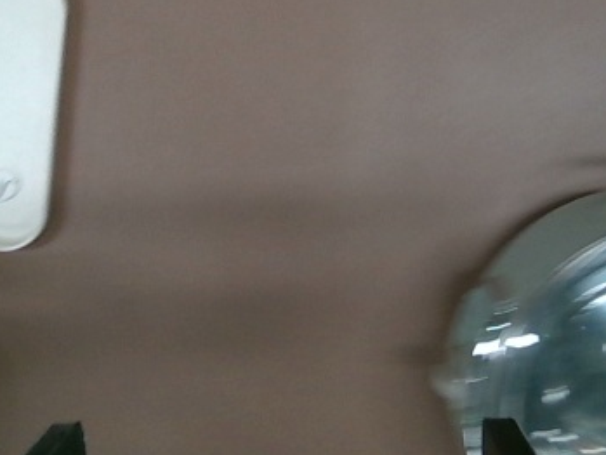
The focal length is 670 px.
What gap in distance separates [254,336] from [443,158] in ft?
0.64

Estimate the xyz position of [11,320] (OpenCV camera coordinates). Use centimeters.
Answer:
(-23.3, 7.4, 55.0)

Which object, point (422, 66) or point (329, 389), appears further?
point (329, 389)

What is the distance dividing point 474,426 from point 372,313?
0.13 meters

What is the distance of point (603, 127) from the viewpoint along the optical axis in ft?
1.53

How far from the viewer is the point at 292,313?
51.6 cm

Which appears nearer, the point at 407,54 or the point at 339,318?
the point at 407,54

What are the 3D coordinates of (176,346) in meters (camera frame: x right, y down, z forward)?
(-0.098, 0.092, 0.533)

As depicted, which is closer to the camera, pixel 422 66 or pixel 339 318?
pixel 422 66

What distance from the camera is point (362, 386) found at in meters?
0.52

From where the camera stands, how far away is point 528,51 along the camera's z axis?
1.530ft

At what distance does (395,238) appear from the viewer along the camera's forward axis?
497mm

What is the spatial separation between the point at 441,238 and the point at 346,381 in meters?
0.13

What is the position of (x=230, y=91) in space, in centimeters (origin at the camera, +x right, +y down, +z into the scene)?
(-5.4, -10.2, 50.1)

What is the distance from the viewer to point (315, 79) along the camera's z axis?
491 millimetres

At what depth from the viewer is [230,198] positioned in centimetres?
51.1

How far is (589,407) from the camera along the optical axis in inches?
18.30

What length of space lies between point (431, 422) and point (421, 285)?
10.5 cm

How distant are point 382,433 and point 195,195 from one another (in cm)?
23.0

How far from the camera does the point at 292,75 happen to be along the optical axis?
0.49 m

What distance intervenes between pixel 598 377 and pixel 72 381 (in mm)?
398
